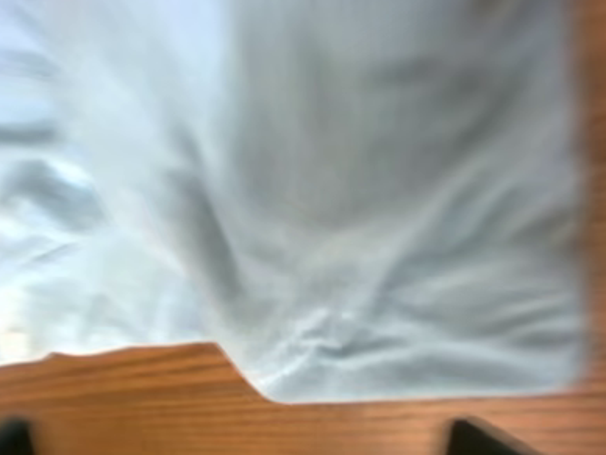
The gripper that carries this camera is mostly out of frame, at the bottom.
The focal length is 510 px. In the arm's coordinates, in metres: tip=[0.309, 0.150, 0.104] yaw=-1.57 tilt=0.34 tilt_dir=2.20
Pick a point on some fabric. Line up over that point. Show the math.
Fabric: at (250, 163)
Going straight down, the gripper lands at: (327, 172)
Gap right in the picture ≈ -0.029 m
Gap up in the picture ≈ -0.001 m
Picture right, in the arm's axes = (cos(yaw), sin(yaw)) = (cos(-1.57), sin(-1.57)) = (0.001, -1.000)
Picture up, in the arm's axes = (-sin(yaw), cos(yaw)) = (1.000, 0.001)
Move = gap right * picture right + gap up * picture up = -0.029 * (0.001, -1.000) + (-0.001) * (1.000, 0.001) = (-0.001, 0.029) m
New position = tip + move = (0.309, 0.150) + (-0.001, 0.029) = (0.308, 0.179) m
Distance to move = sqrt((-0.001)^2 + 0.029^2) = 0.029 m
Lined up to begin with (within 0.02 m)? 0.029 >= 0.02, so no
